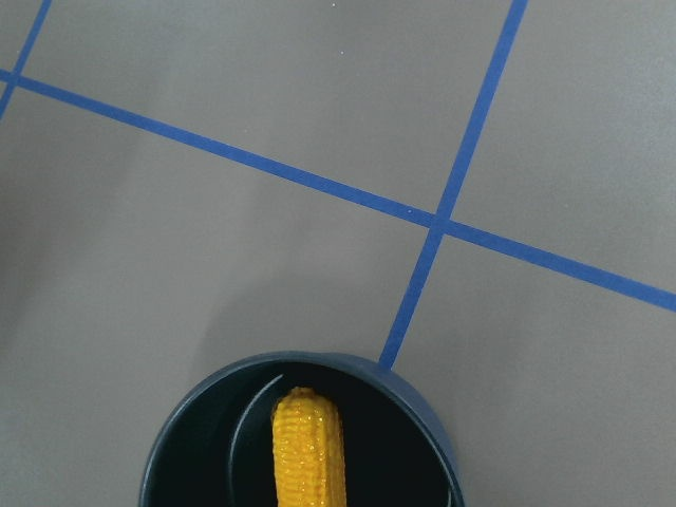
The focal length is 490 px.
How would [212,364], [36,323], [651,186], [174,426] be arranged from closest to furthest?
[174,426] < [651,186] < [212,364] < [36,323]

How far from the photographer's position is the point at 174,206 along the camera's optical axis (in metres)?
0.376

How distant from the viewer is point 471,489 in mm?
299

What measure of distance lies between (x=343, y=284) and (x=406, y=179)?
85 millimetres

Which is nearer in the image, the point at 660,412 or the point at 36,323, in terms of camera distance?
the point at 660,412

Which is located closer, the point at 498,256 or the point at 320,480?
the point at 320,480

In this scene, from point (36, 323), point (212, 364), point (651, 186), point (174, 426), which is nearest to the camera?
point (174, 426)

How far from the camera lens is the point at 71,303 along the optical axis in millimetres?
387

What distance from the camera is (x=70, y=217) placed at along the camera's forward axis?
1.307 feet

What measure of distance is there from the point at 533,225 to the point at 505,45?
12.5 centimetres

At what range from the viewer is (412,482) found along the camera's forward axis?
0.302 m

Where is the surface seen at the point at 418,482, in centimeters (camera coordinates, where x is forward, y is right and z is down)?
(30.1, 5.0, 14.2)

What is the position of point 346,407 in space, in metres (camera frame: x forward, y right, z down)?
(0.316, 0.006, 0.101)

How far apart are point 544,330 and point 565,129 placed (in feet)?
0.425

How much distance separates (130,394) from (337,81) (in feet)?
0.914

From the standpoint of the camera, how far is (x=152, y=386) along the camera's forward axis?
361 millimetres

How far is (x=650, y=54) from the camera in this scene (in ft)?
1.010

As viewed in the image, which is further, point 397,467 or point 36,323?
point 36,323

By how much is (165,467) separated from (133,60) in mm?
318

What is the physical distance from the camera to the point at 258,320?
34.8cm

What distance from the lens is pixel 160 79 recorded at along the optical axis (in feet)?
1.298

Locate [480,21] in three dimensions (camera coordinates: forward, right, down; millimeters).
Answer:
(337, 98, -160)

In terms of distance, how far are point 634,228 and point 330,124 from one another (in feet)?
0.691
